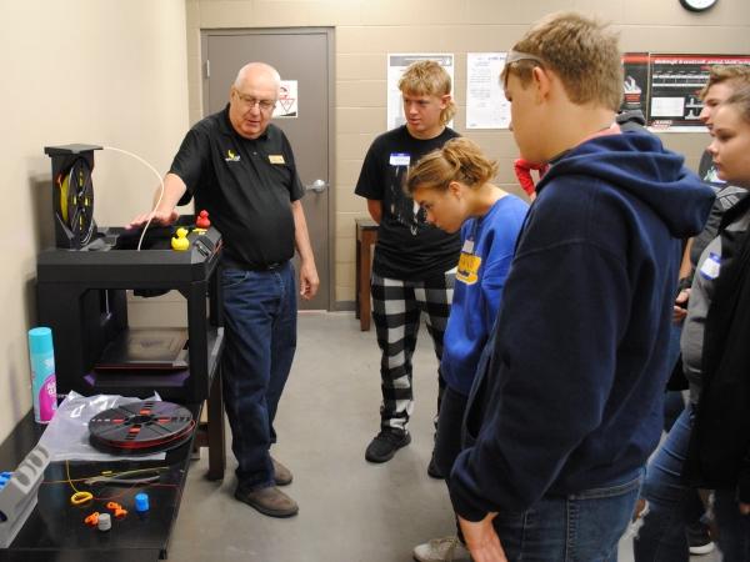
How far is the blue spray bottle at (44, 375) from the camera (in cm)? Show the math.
Edges: (39, 326), (46, 423)
Actual size ~ 21.6 cm
Size in pixels = sqrt((46 - 39)**2 + (423 - 326)**2) = 97 px
Focal length ~ 720 px
Distance from the camera = focal length * actual size / size in pixels = 720 * 21.6 / 97 = 160.3 cm
